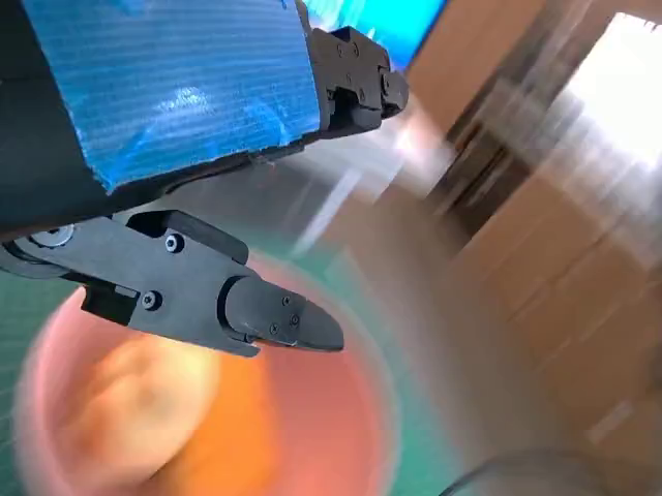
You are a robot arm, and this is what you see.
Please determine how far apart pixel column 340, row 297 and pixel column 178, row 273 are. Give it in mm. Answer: 407 mm
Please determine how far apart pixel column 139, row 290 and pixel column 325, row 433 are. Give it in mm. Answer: 215 mm
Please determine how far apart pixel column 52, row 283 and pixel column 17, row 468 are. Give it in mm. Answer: 137 mm
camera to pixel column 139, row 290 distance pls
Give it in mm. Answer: It's roughly 85 mm from the lens.
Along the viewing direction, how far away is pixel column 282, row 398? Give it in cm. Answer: Its depth is about 28 cm.
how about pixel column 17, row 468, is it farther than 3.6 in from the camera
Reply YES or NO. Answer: YES
